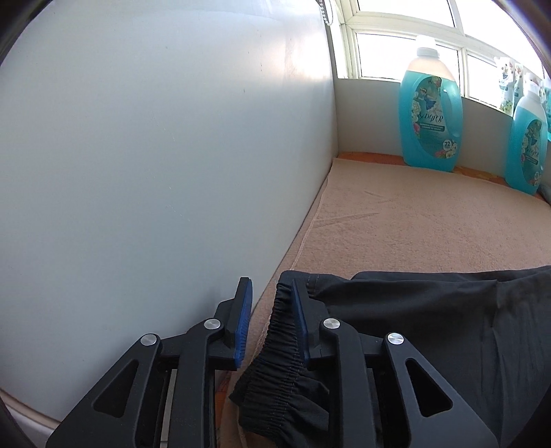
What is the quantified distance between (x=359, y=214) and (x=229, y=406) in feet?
0.849

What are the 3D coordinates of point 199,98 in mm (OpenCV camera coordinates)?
(-40, -72, 97)

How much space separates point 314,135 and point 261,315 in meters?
0.257

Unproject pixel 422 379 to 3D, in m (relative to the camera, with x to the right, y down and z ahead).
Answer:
(0.053, 0.053, 0.046)

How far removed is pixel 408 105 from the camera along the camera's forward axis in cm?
30.7

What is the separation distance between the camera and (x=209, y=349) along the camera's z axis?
66mm

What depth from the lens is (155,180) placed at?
0.277 feet

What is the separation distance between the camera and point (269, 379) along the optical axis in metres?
0.103

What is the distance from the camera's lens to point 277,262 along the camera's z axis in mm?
218

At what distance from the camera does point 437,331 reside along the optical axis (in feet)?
0.369

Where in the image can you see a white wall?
(155, 155)

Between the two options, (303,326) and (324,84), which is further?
(324,84)

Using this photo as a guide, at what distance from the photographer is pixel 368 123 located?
428mm

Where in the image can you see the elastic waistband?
[282, 345]

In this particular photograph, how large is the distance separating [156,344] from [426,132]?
1.650ft

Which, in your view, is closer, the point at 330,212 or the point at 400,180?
the point at 330,212

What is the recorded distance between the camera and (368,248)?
0.702 feet

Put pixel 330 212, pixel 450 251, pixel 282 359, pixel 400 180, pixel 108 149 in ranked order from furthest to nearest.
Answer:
pixel 400 180 → pixel 330 212 → pixel 450 251 → pixel 282 359 → pixel 108 149

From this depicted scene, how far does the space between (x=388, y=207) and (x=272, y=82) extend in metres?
0.222
